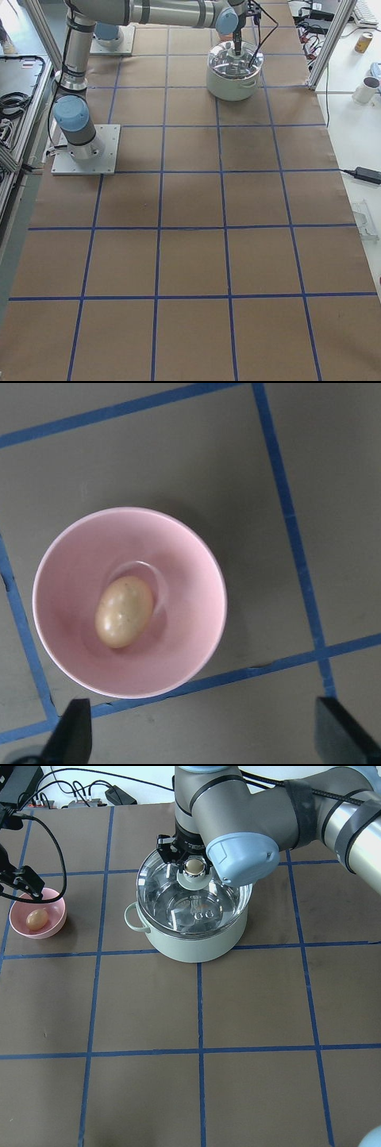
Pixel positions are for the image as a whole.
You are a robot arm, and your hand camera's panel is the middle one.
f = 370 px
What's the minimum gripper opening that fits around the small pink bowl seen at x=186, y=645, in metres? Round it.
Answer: ~0.13 m
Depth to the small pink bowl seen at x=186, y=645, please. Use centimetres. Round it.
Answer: ~28 cm
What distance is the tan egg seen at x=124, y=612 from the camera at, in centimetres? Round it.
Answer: ~28 cm
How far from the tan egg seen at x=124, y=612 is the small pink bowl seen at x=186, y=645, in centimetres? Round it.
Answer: ~5 cm
